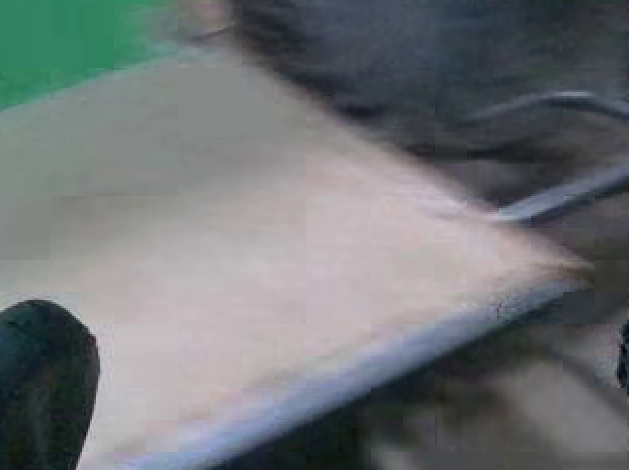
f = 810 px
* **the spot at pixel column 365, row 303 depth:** 10 in
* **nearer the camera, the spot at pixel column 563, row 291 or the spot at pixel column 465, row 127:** The spot at pixel column 563, row 291
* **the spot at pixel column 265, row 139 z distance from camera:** 15 in
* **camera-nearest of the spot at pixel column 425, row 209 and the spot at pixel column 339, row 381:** The spot at pixel column 339, row 381
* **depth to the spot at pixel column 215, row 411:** 9 in
